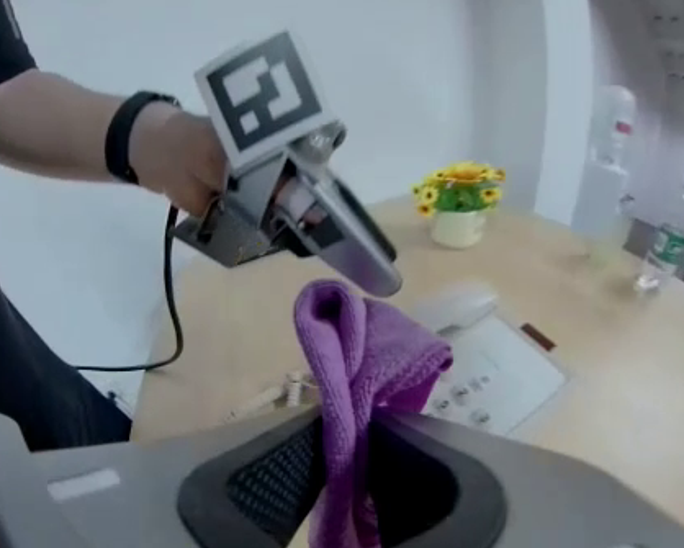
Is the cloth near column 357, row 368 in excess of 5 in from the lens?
No.
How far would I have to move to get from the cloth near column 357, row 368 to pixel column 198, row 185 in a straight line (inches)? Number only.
6.2
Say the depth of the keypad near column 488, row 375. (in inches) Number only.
7.5
